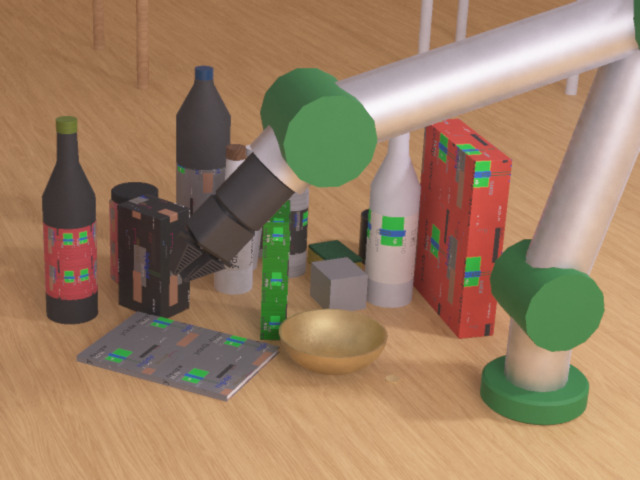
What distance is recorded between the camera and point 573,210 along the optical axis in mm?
1610

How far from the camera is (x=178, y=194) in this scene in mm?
2110

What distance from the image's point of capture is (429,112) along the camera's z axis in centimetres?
149.1

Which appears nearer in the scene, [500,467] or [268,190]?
[268,190]

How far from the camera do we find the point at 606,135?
157.9 centimetres

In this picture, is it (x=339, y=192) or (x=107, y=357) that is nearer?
(x=107, y=357)

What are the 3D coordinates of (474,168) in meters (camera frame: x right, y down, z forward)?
(0.215, -0.100, 1.803)

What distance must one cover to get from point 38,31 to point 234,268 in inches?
68.57

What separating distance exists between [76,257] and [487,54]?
69.1cm

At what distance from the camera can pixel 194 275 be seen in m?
1.532

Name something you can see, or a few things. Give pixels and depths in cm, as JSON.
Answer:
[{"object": "box", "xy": [460, 225], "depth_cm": 186.5}, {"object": "bottle", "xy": [392, 228], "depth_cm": 194.1}]

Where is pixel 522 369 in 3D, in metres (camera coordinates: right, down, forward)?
(0.265, 0.169, 1.691)

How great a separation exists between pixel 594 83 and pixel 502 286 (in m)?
0.287

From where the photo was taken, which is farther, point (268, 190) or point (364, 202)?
point (364, 202)

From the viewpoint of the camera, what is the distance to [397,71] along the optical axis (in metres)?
1.486

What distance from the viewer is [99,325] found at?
1.890m

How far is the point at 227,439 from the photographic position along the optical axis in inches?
63.59

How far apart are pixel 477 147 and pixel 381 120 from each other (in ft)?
1.351
